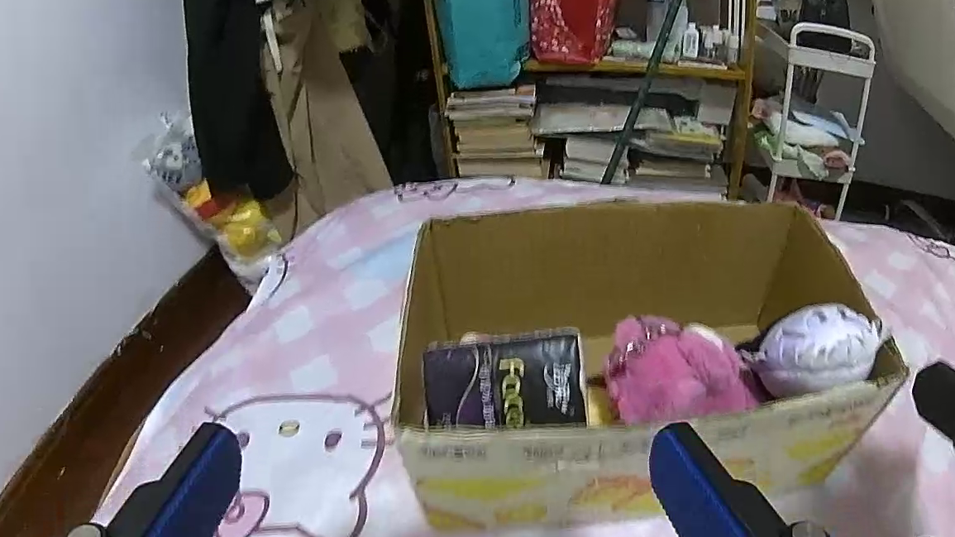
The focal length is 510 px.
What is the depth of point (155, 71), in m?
0.946
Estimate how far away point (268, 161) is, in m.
1.009
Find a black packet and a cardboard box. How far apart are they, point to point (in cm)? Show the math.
Black packet: pixel (515, 381), depth ≈ 19.5 cm
Cardboard box: pixel (731, 269), depth ≈ 30.1 cm
Offset across the image ≈ 16.9 cm
Depth offset = 30.1 - 19.5 = 10.6 cm
Straight-line distance = √(offset across the image² + depth offset²) = √(16.9² + 10.6²) = 19.9 cm
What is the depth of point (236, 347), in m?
0.427
